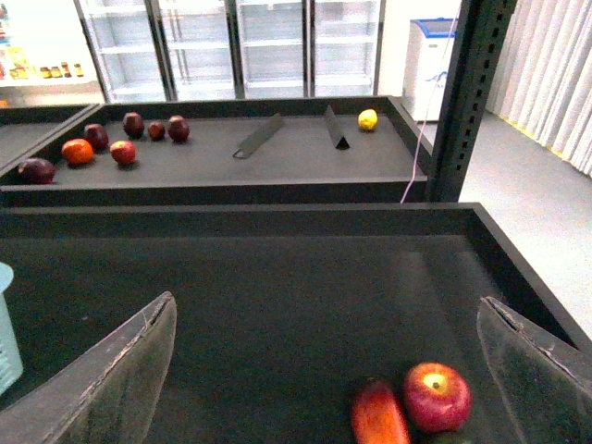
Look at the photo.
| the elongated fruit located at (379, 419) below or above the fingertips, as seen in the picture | below |
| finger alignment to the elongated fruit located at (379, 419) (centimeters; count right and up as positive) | [8.8, -33.5] |
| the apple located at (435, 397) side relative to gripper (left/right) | right |
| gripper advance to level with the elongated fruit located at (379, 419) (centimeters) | 17.9 |
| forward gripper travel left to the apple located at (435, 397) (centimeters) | 19.8 |
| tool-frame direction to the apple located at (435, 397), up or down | down |
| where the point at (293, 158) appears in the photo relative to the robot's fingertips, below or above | above |
